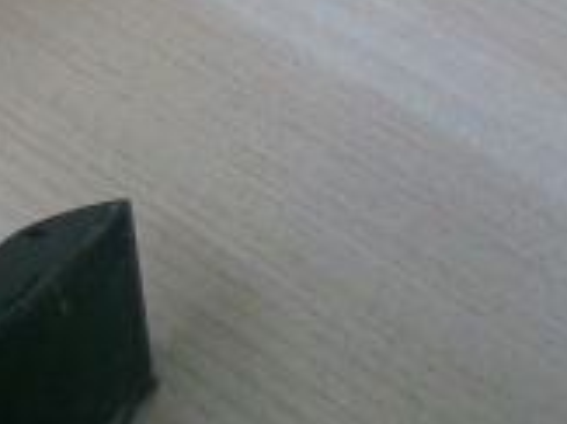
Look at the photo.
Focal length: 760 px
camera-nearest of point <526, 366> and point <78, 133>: point <526, 366>
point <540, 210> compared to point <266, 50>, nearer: point <540, 210>
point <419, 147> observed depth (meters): 0.111
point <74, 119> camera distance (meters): 0.125
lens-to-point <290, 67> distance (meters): 0.121
